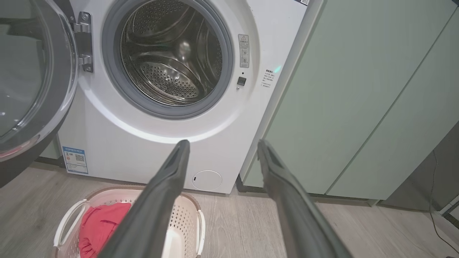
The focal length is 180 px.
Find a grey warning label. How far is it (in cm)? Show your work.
Pixel: (242, 37)
Edge pixels: (243, 35), (245, 67)
Size in the image = √((245 - 243)² + (67 - 35)²) = 32 px
True size ≈ 8.2 cm
Depth = focal length · true size / size in the image = 180 · 8.2 / 32 = 46.1 cm
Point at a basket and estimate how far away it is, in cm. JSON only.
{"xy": [184, 241], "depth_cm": 52.1}
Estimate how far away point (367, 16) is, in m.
0.447
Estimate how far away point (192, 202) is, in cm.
51.1
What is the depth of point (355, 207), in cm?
92.9
